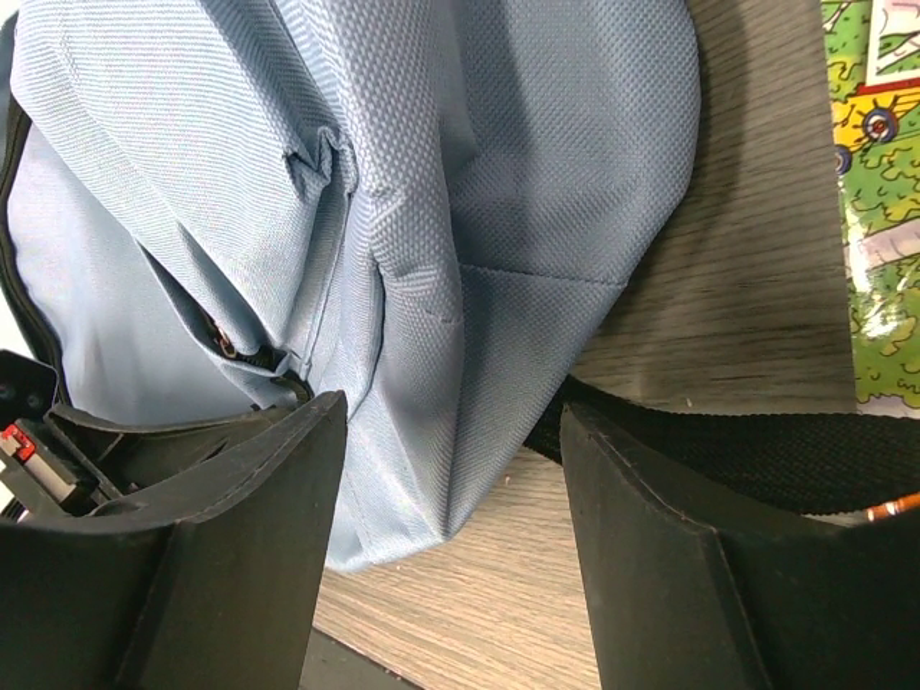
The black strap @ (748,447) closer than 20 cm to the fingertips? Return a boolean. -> true
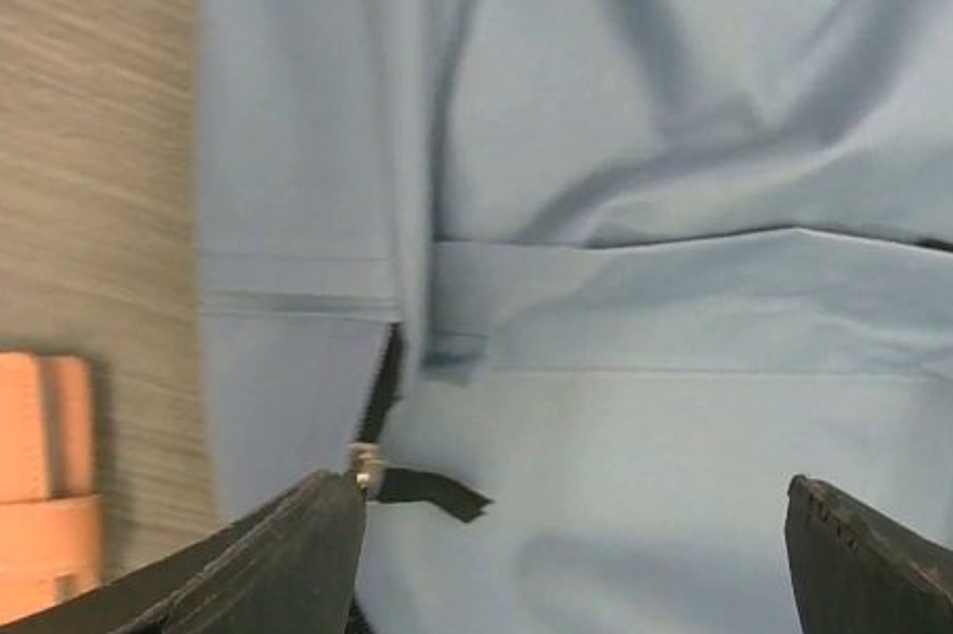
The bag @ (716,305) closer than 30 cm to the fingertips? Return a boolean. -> true
